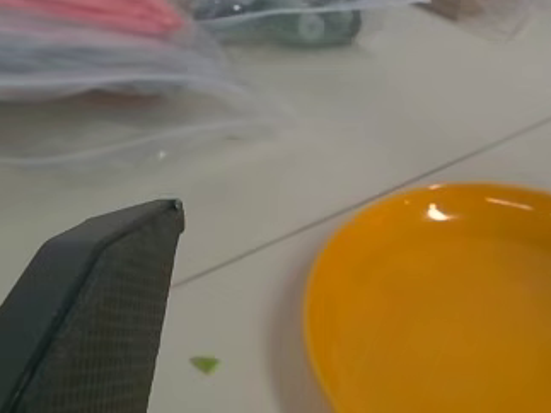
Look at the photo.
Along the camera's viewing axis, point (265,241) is 36.9 cm out.
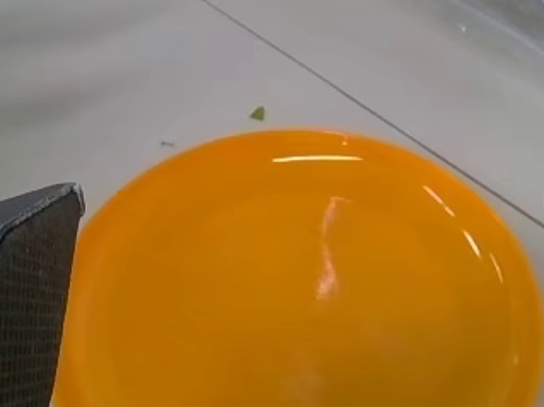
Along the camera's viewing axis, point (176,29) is 47.5 cm out.
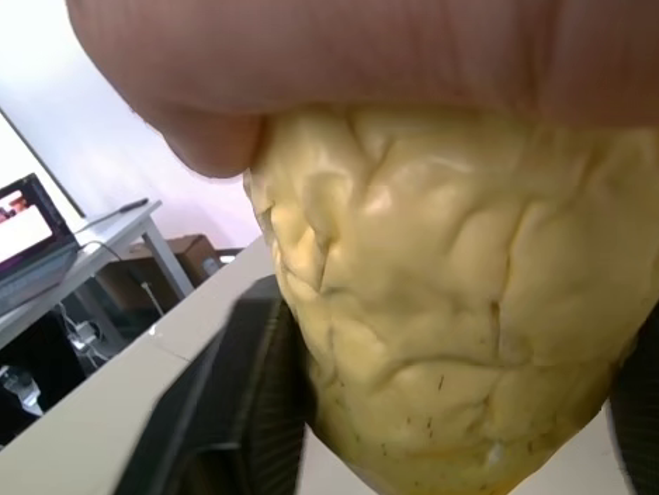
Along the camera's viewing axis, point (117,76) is 6.1 cm out.
